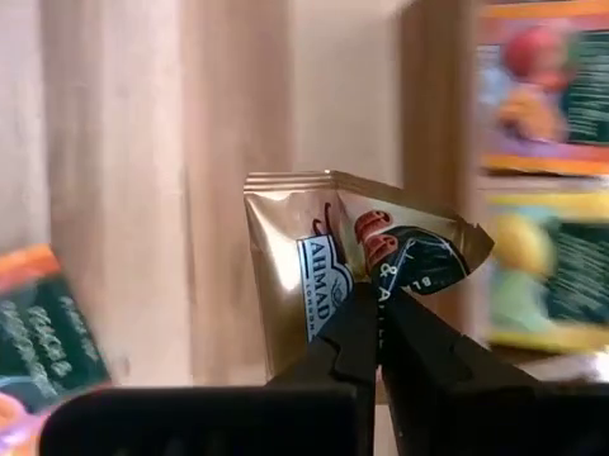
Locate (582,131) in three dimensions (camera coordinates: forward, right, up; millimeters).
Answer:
(149, 109, 38)

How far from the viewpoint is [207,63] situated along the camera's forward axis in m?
0.163

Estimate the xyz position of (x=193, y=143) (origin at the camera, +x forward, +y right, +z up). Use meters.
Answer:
(0.163, -0.042, 0.033)

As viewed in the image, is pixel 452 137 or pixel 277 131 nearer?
pixel 452 137

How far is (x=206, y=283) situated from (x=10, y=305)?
6.2cm

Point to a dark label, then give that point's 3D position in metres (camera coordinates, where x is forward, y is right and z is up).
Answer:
[421, 256], at (0.106, 0.031, -0.007)

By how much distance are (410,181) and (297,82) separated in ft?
0.211

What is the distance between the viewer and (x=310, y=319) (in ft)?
0.342

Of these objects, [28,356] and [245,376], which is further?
[245,376]

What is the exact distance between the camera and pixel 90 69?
0.152m

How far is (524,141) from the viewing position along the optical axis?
0.157 meters

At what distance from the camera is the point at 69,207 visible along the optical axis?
151mm

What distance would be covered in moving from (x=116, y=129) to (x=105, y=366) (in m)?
0.086

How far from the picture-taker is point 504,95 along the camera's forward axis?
0.157 m

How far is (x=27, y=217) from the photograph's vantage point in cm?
14.8

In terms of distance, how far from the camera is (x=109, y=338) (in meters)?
0.156

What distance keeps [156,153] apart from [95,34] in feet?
0.149
